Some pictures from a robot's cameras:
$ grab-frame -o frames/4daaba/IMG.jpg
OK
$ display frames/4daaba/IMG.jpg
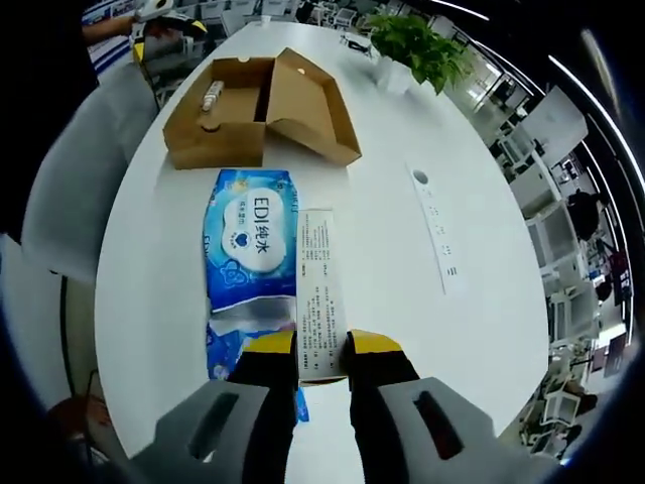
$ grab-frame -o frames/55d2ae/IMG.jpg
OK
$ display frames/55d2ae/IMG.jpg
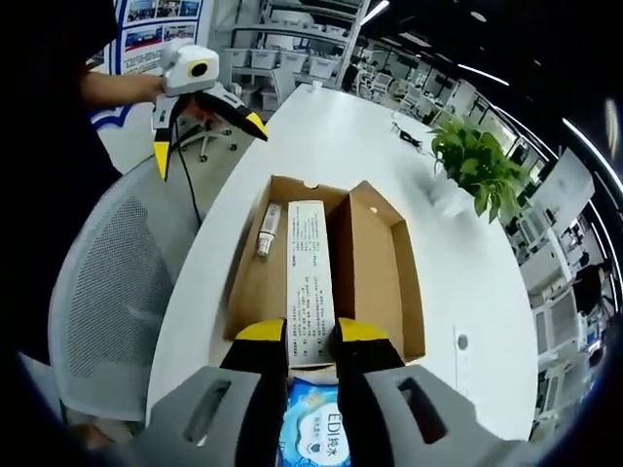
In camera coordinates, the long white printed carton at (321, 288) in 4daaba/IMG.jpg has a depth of 12.3 centimetres.
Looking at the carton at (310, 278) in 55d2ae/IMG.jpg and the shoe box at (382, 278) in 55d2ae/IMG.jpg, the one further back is the shoe box.
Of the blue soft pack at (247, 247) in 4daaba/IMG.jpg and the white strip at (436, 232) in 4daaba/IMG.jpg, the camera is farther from the white strip.
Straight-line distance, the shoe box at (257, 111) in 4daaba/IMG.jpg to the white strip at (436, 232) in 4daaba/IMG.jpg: 43.5 centimetres.
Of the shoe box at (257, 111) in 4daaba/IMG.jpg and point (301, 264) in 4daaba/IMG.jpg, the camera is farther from the shoe box at (257, 111) in 4daaba/IMG.jpg.
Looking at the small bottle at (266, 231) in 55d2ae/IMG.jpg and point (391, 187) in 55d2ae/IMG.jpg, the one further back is point (391, 187) in 55d2ae/IMG.jpg.
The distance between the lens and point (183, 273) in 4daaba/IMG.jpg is 22.9 centimetres.
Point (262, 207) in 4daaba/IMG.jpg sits 25.2 centimetres from the camera.
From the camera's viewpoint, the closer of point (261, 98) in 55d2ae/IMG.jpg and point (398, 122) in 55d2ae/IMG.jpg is point (398, 122) in 55d2ae/IMG.jpg.
